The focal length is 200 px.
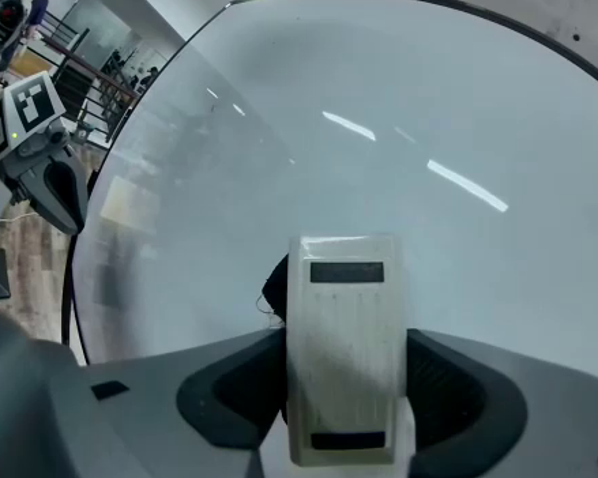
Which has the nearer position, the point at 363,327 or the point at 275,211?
the point at 363,327

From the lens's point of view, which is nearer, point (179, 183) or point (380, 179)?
point (380, 179)

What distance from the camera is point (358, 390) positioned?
0.250ft

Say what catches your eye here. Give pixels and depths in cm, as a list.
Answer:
- eraser (343, 311): 8.2 cm

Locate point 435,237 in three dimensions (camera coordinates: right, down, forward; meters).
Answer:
(0.083, 0.000, 0.109)

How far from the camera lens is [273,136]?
17.3 cm

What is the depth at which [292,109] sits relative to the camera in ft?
0.559

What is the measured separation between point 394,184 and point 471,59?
148 millimetres

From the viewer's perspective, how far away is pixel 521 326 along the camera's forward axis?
7.5cm

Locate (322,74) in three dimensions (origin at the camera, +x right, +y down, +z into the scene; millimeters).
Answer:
(15, -158, 165)

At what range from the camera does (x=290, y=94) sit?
0.176m

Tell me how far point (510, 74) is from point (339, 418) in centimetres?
27.2

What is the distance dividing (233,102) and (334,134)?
0.143 metres

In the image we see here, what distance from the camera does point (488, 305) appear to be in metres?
0.088

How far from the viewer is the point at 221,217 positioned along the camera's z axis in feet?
0.601

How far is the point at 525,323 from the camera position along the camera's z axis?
0.243ft

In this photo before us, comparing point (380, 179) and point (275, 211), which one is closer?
point (380, 179)

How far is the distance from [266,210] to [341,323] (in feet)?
0.354
